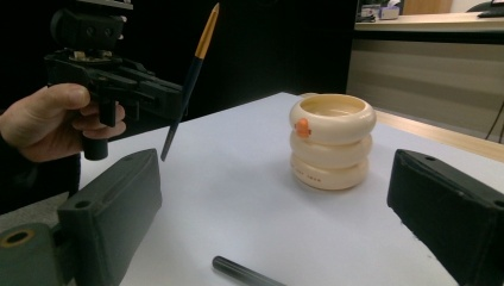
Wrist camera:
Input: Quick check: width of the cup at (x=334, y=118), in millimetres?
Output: roughly 96 mm
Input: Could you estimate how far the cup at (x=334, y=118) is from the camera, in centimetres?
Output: roughly 28.2 cm
